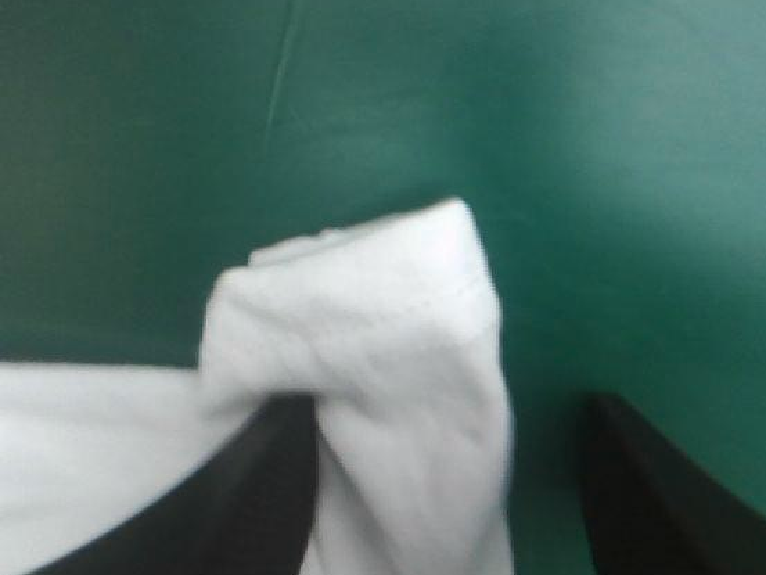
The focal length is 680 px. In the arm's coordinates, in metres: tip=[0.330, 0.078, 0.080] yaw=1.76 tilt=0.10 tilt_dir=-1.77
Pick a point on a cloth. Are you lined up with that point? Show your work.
Cloth: pixel (374, 316)
Spot straight below the gripper: (449, 444)
Offset right in the image ≈ -0.012 m
Offset up in the image ≈ 0.028 m
Image right, in the arm's axes = (cos(yaw), sin(yaw)) = (cos(1.76), sin(1.76)) = (-0.188, 0.982)
Image up, in the arm's axes = (-sin(yaw), cos(yaw)) = (-0.982, -0.188)
Move = offset right × image right + offset up × image up = -0.012 × (-0.188, 0.982) + 0.028 × (-0.982, -0.188) = (-0.025, -0.017) m
Goal = tip + move = (0.330, 0.078) + (-0.025, -0.017) = (0.305, 0.061) m
Distance to move = √((-0.025)² + (-0.017)²) = 0.030 m
Lined up (within 0.02 m)? 0.030 ≥ 0.02, so no
